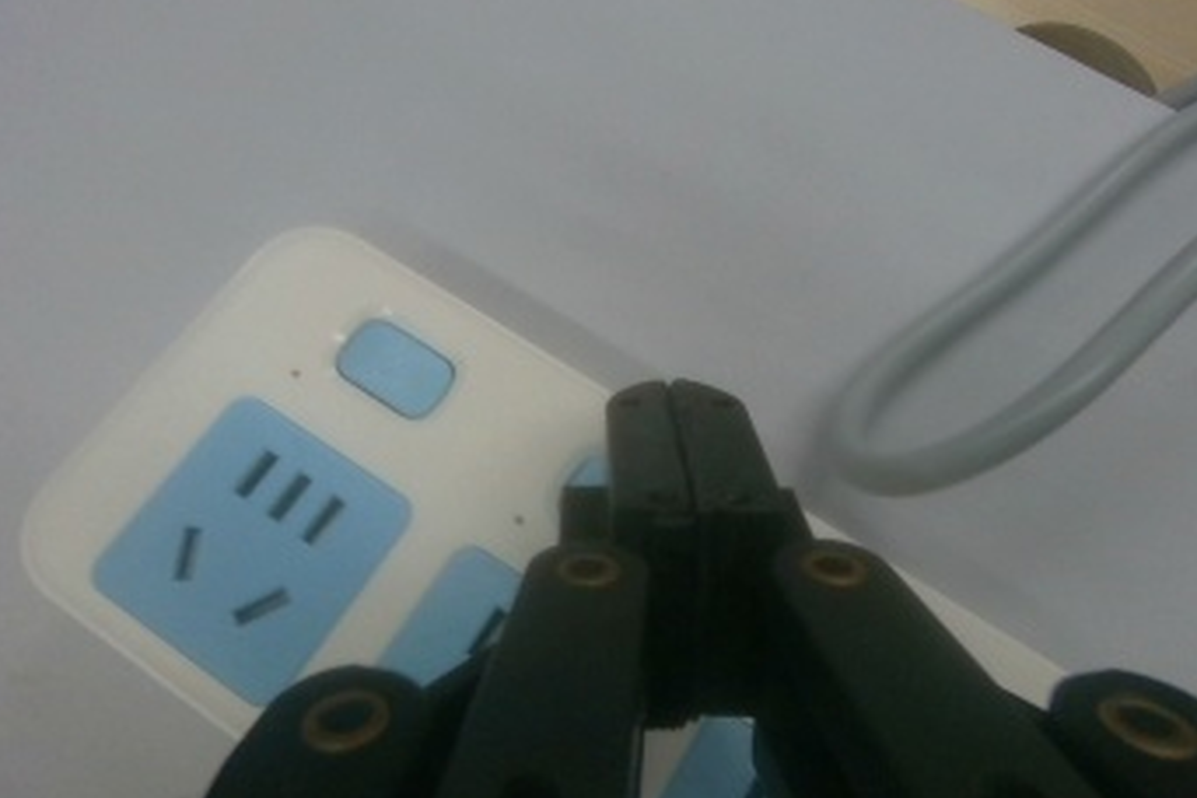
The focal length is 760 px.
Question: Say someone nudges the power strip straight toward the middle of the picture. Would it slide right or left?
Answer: right

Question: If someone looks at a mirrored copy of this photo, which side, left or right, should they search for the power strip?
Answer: right

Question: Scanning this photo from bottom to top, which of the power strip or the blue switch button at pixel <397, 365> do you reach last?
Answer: the blue switch button

